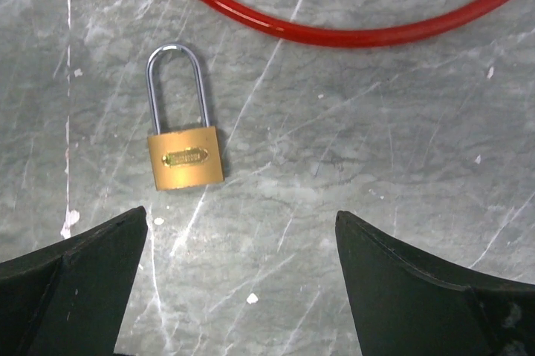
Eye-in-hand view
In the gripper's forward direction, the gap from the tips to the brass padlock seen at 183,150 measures 9.7 cm.
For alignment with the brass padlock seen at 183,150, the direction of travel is left.
